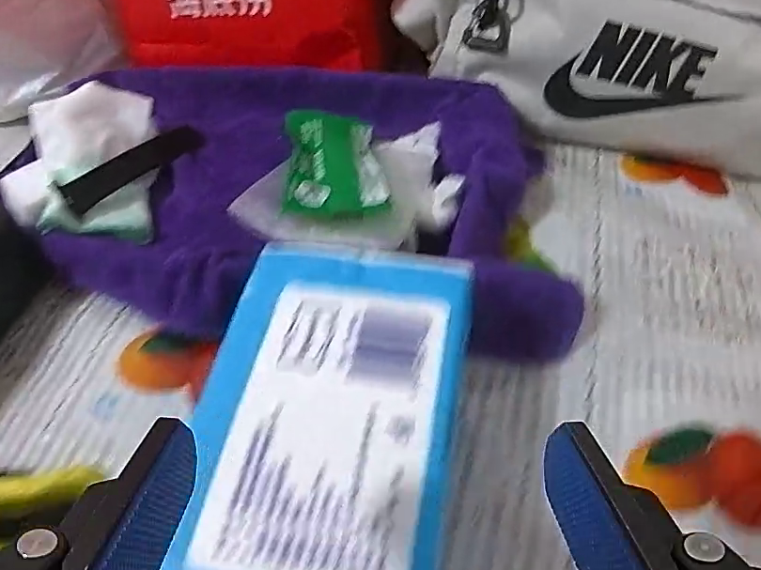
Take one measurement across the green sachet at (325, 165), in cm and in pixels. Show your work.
Real size ≈ 5.1 cm
Edges: (291, 164), (383, 167)
Size in pixels = sqrt((383 - 291)^2 + (167 - 164)^2) = 92 px
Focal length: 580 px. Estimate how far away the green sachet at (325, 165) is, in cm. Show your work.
Distance from the camera = focal length * real size / size in pixels = 580 * 5.1 / 92 = 32.2 cm
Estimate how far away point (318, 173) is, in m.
0.306
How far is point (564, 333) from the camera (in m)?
0.258
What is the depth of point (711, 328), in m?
0.270
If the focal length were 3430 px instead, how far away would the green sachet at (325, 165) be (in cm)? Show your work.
Distance from the camera = focal length * real size / size in pixels = 3430 * 5.1 / 92 = 190.1 cm
